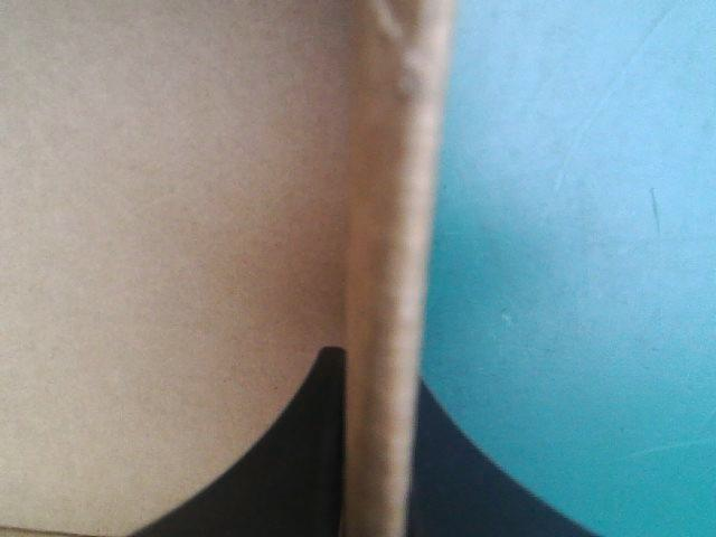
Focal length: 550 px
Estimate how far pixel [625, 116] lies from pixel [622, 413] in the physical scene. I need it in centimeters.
8 centimeters
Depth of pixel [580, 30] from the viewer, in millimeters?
131 millimeters
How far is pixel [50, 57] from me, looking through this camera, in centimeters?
14 centimeters
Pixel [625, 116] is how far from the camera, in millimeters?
136 millimeters
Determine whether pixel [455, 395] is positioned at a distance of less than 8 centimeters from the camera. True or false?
False
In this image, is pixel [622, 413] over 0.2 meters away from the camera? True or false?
False
